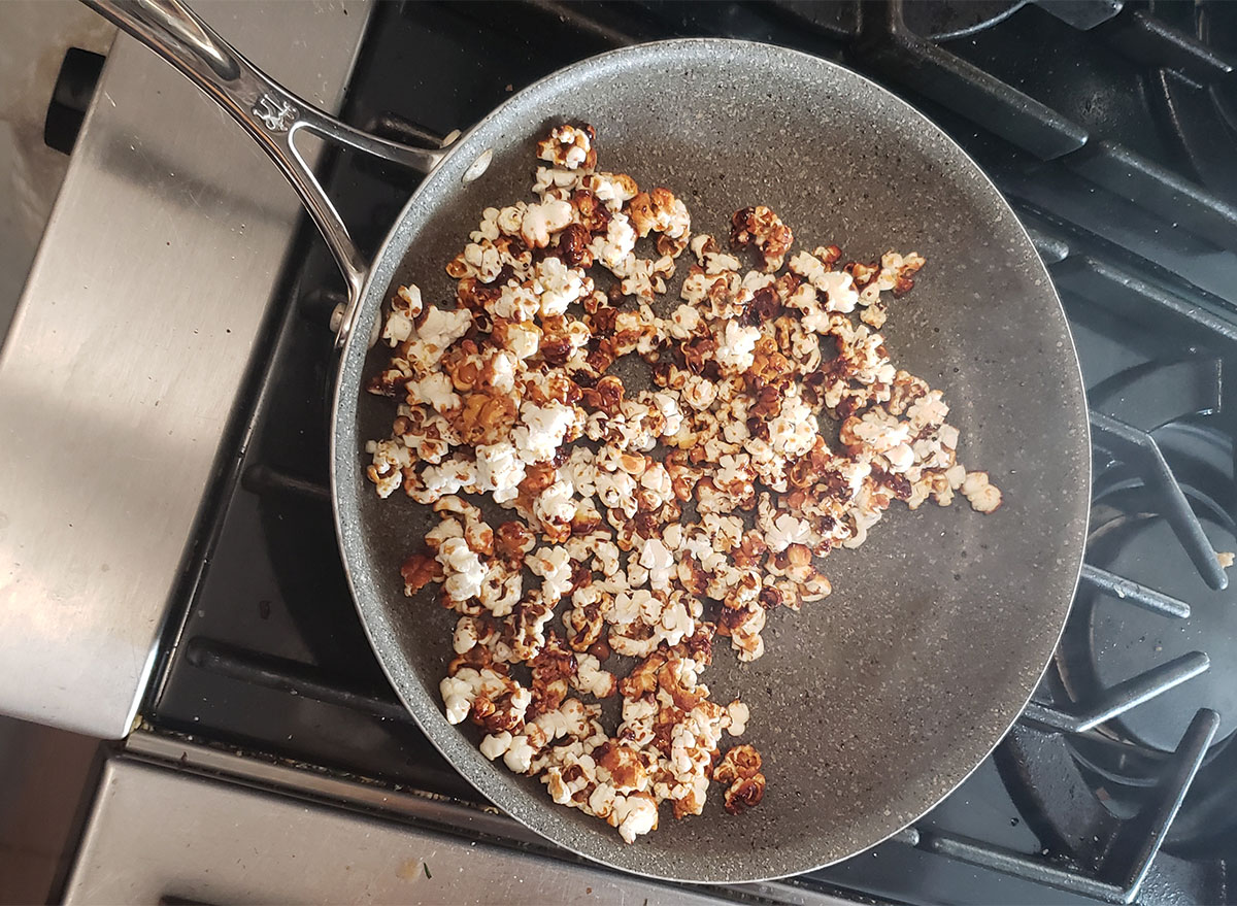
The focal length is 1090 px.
greater camera distance (the stove knob, the point at (729, 249))	the point at (729, 249)
depth of the pan rim	18.0 in
distance camera to the point at (1050, 198)	22.1 in
